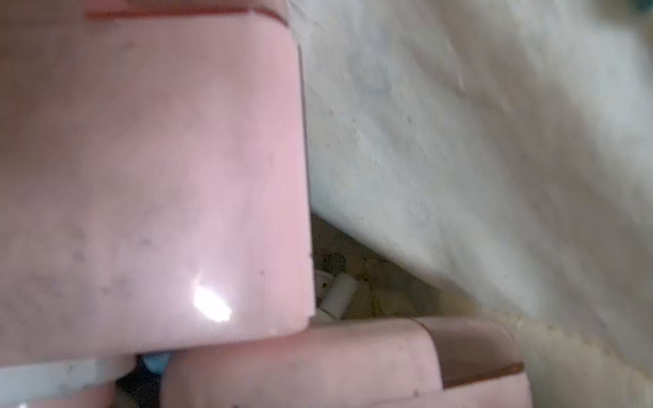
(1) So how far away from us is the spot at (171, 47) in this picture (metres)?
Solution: 0.080
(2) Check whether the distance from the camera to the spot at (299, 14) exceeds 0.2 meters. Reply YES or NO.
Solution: NO
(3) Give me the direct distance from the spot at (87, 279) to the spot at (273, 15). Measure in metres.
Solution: 0.052
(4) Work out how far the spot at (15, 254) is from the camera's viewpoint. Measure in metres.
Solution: 0.073
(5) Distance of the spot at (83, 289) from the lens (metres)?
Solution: 0.075
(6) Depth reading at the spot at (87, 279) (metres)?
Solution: 0.075
